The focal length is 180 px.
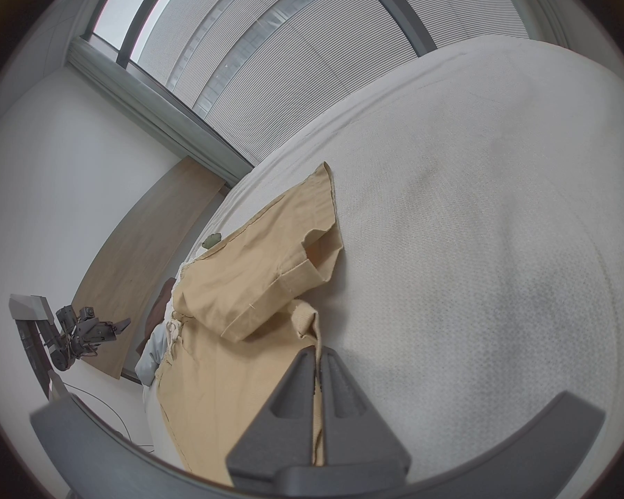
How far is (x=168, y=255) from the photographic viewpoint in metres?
0.91

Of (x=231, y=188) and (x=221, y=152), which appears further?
(x=231, y=188)

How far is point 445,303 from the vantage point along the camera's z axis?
7.1 cm

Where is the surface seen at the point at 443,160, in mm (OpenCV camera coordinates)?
(107, -73, 118)

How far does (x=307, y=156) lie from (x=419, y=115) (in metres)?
0.25

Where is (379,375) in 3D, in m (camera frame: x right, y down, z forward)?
(0.033, 0.062, 0.074)

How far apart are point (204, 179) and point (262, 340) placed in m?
1.47

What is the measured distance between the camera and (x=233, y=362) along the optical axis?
151 mm

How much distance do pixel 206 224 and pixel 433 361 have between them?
55.46 inches

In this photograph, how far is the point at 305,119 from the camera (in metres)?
0.98

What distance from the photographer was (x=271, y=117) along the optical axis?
100.7cm

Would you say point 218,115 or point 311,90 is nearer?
point 311,90

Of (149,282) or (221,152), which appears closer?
(149,282)

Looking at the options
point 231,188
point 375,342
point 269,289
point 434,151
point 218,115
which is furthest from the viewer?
point 231,188

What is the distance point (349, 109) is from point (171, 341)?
73.6 centimetres

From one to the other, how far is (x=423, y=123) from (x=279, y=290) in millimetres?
238

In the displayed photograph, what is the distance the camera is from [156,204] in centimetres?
91.9

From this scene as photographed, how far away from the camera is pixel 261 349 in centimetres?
13.1

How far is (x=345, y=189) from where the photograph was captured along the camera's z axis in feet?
0.64

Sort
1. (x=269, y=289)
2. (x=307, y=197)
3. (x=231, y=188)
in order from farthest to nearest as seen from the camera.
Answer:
(x=231, y=188), (x=307, y=197), (x=269, y=289)

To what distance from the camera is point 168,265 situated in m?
0.90

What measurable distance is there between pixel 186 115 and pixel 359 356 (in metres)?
1.59

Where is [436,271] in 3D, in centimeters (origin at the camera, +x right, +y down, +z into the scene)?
(6.6, 1.1, 8.3)
